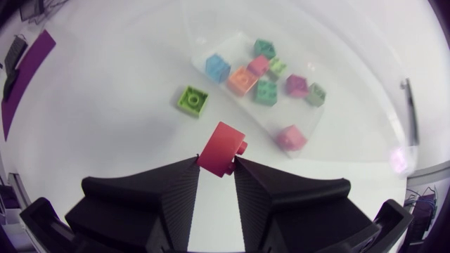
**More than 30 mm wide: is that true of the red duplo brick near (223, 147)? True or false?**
false

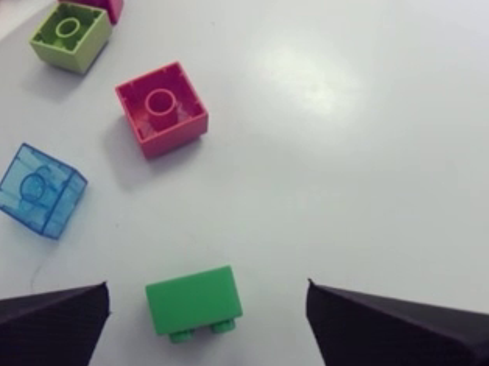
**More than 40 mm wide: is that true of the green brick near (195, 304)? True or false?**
false

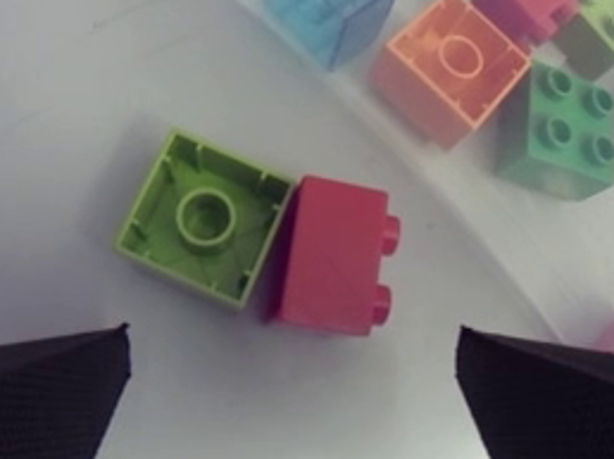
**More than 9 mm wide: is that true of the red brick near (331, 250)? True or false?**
true

